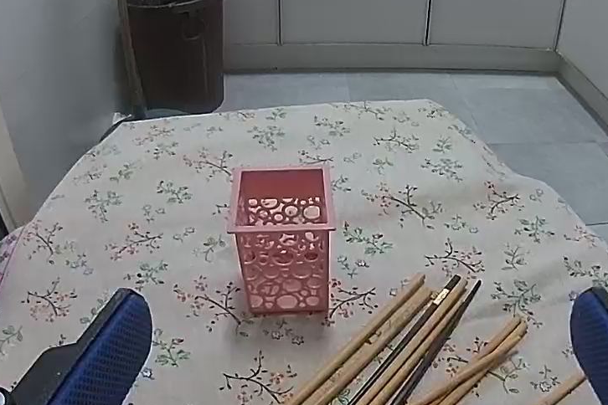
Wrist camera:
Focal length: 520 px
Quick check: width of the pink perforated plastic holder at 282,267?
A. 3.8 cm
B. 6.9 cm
B
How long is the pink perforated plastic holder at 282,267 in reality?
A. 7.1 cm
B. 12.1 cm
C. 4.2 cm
B
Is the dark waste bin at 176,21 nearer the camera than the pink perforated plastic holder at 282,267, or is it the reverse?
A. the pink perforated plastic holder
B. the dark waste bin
A
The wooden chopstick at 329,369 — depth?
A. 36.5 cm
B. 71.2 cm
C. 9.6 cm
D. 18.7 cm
A
